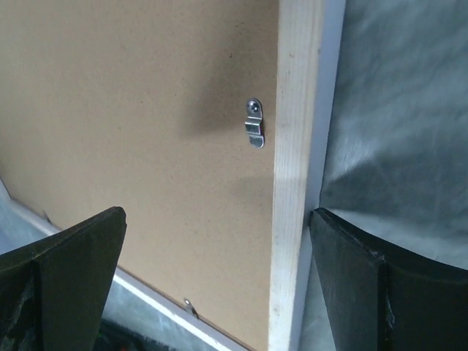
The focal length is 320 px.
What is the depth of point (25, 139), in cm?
31.9
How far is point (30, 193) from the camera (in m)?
0.401
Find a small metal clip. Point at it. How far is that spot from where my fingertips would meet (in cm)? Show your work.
Where the fingertips would meet: at (216, 214), depth ≈ 14.9 cm
Small metal clip: at (254, 121), depth ≈ 14.6 cm
Ahead = object depth - fingertip depth = 14.6 - 14.9 = -0.3 cm
Right of the fingertips ≈ 1.7 cm
Down from the fingertips ≈ -4.3 cm
Straight-line distance = √(ahead² + right² + down²) = √((-0.3)² + 1.7² + (-4.3)²) = 4.6 cm
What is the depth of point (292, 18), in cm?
11.0
